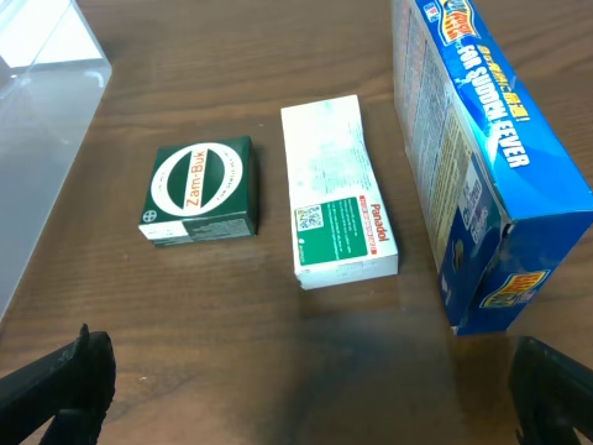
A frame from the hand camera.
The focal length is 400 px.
pixel [258, 43] z distance from camera: 353 millimeters
pixel [64, 66]–pixel [258, 43] distance: 154 millimeters
camera-to-pixel [528, 35] distance: 305 millimeters
